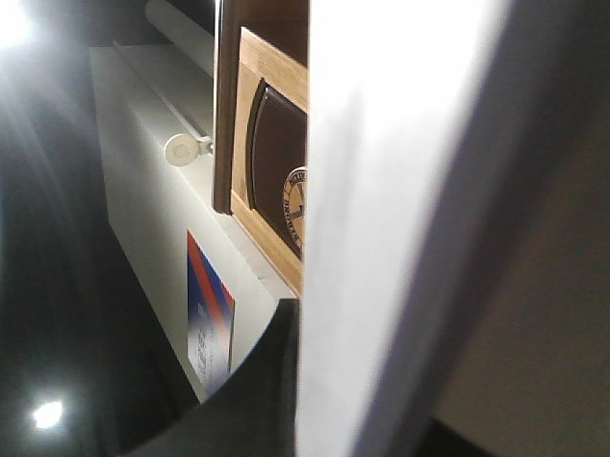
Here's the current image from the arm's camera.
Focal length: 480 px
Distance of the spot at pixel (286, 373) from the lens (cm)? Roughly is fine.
It's about 8cm away.
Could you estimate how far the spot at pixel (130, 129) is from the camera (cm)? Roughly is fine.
180cm from the camera.
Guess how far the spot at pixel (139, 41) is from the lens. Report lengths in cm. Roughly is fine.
Maybe 220cm.
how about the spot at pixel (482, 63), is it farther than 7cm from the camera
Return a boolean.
False
